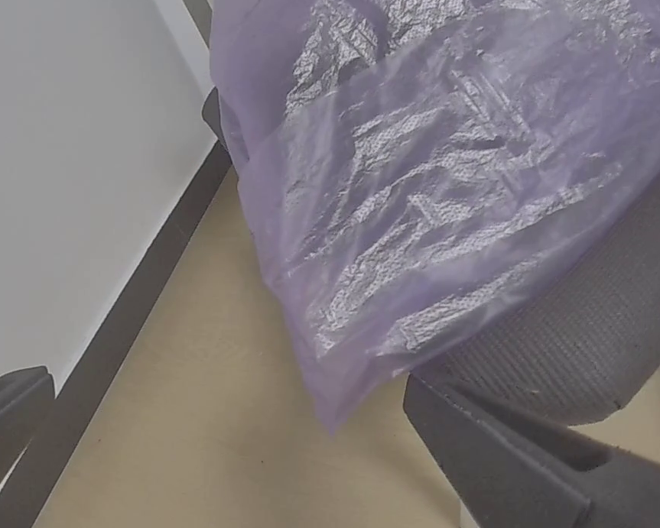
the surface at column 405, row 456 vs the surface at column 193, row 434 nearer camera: The surface at column 405, row 456
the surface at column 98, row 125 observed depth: 647 millimeters
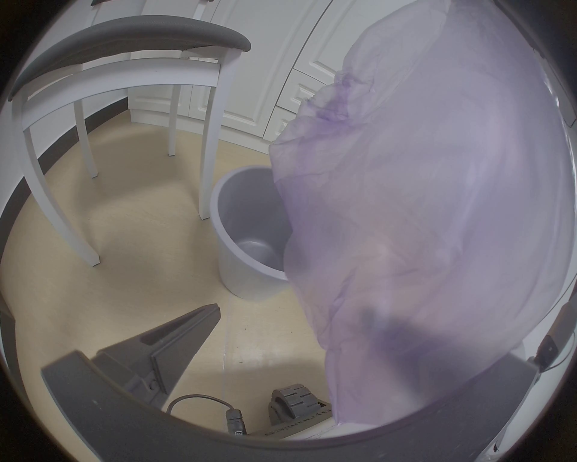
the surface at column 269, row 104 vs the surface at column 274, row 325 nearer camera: The surface at column 274, row 325
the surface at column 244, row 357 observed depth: 275 millimeters
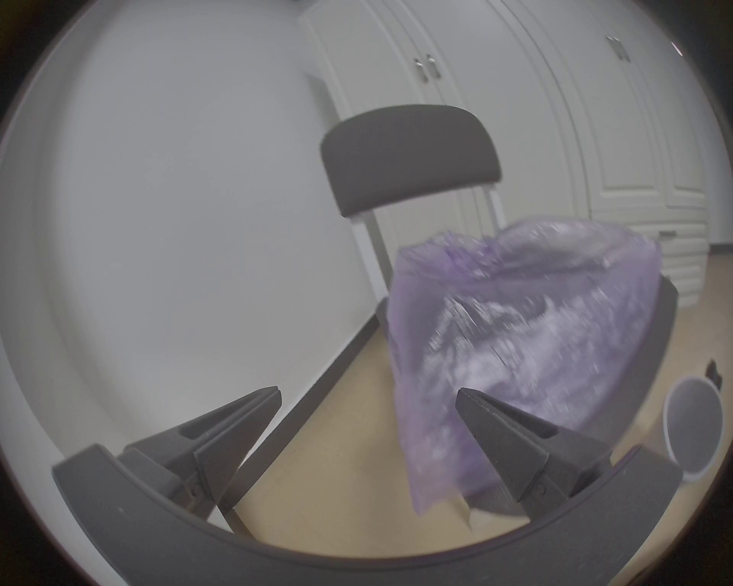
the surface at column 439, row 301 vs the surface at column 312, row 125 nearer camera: The surface at column 439, row 301
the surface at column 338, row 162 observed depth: 311 millimeters
